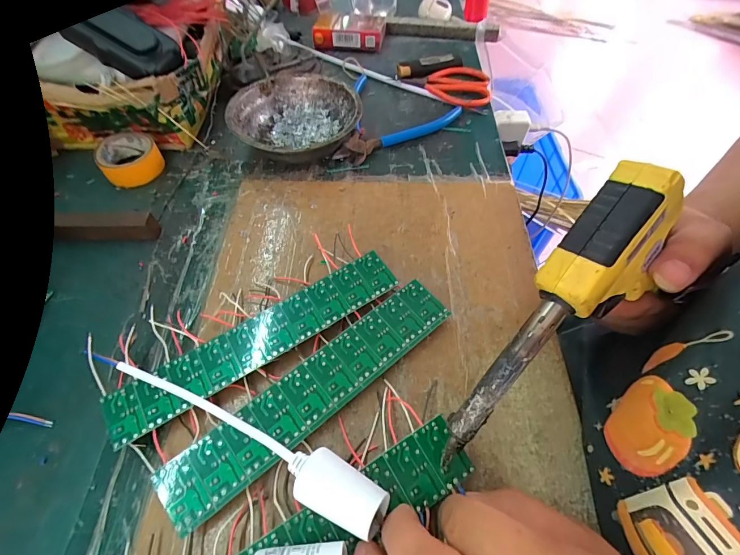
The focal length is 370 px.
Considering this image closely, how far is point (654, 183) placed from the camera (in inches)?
6.92

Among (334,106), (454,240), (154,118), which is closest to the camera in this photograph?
(454,240)

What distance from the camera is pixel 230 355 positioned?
248mm

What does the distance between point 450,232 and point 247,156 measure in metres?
0.219

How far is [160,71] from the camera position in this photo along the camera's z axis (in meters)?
0.341

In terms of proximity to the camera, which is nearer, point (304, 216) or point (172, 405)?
point (172, 405)

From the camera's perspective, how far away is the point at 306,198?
345 millimetres

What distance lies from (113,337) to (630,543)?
338 mm

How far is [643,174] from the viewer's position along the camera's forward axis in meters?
0.179

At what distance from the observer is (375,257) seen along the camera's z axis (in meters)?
0.284

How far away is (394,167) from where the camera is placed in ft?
1.224

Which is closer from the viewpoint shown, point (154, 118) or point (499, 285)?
point (499, 285)

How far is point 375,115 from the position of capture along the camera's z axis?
0.422m

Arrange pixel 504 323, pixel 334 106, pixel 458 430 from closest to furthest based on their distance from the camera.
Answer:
pixel 458 430, pixel 504 323, pixel 334 106

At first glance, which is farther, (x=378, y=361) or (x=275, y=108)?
(x=275, y=108)

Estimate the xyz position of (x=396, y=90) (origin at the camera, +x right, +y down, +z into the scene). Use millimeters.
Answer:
(31, -223, 444)

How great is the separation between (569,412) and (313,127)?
33.8 cm

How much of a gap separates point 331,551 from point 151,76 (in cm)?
38.7

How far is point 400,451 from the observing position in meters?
0.213

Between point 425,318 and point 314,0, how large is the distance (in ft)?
1.713

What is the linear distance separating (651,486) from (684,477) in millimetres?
17

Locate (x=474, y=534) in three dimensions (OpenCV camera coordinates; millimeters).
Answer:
(42, 104, 151)

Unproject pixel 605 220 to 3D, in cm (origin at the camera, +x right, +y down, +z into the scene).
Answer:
(11.4, -2.8, 18.1)
